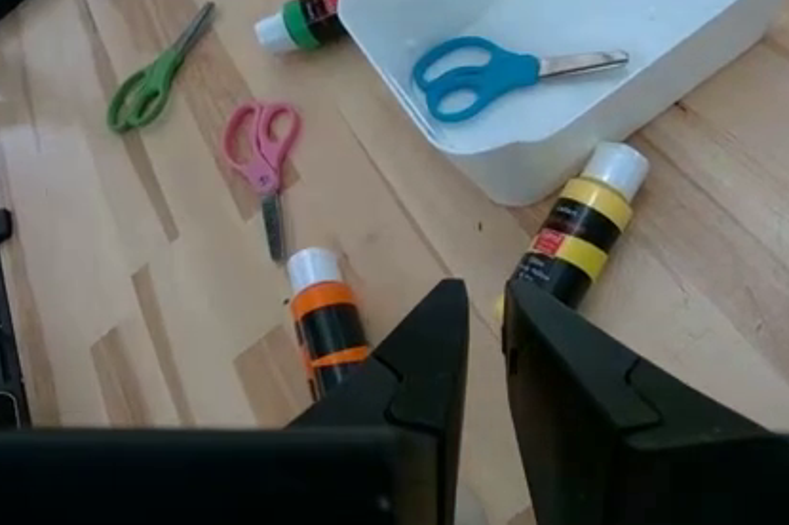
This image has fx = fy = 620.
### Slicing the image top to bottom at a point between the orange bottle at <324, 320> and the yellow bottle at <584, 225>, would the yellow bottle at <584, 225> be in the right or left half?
right

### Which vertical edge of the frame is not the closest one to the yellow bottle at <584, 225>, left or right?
left

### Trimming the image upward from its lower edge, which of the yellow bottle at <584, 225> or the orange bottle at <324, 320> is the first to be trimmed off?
the orange bottle

